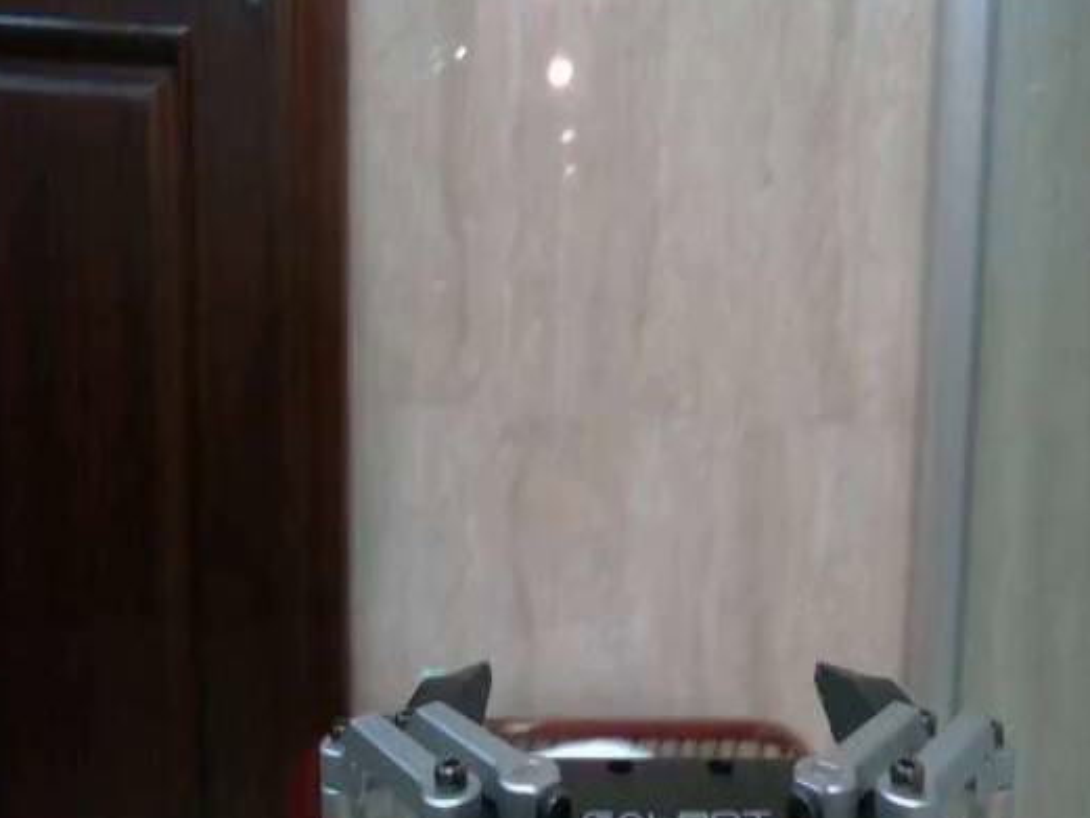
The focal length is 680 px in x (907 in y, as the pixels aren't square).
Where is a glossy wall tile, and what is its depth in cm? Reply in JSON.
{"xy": [639, 160], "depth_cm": 58.4}
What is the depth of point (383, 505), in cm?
59.1
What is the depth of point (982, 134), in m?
0.567
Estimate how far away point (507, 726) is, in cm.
59.5
